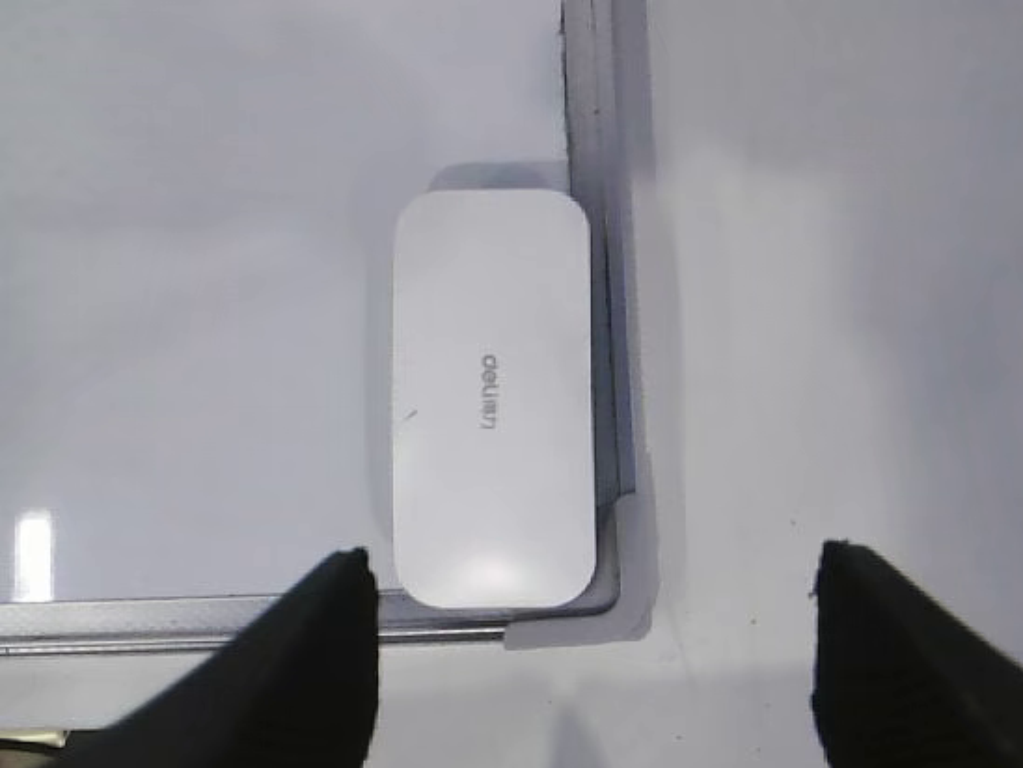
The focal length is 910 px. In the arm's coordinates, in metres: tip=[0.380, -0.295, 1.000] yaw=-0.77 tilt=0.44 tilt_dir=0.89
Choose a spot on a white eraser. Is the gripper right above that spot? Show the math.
White eraser: pixel (494, 511)
Spot straight below the gripper: (604, 499)
Gap right in the picture ≈ -0.033 m
Gap up in the picture ≈ -0.002 m
Picture right, in the arm's axes = (cos(yaw), sin(yaw)) = (cos(-0.77), sin(-0.77)) = (0.718, -0.696)
Picture up, in the arm's axes = (-sin(yaw), cos(yaw)) = (0.696, 0.718)
Move = gap right × picture right + gap up × picture up = -0.033 × (0.718, -0.696) + (-0.002) × (0.696, 0.718) = (-0.025, 0.022) m
Goal = tip + move = (0.380, -0.295) + (-0.025, 0.022) = (0.355, -0.273) m
Length of the move = √((-0.025)² + 0.022²) = 0.033 m
Lined up (within 0.02 m)? 0.033 ≥ 0.02, so no
